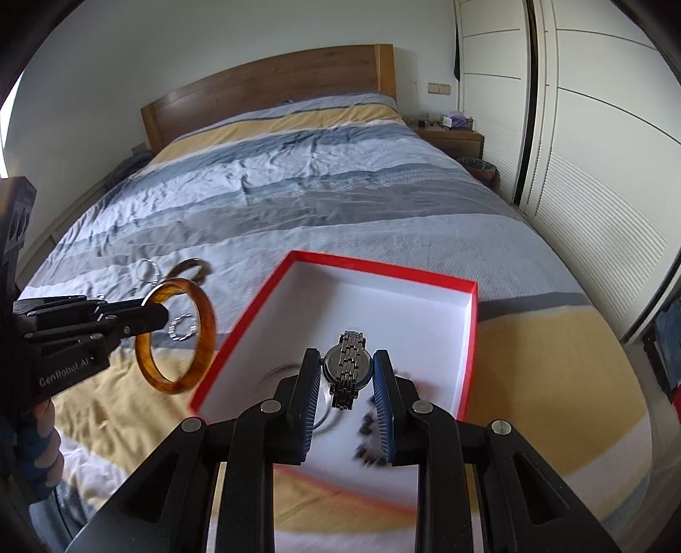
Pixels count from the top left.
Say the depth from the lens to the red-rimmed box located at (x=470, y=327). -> About 21.1 centimetres
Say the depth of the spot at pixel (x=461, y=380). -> About 19.2 centimetres
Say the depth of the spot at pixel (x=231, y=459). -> About 5.3 centimetres
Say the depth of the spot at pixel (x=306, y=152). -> About 75.2 centimetres
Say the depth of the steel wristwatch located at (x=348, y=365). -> About 11.3 centimetres
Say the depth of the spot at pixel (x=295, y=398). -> About 8.3 centimetres
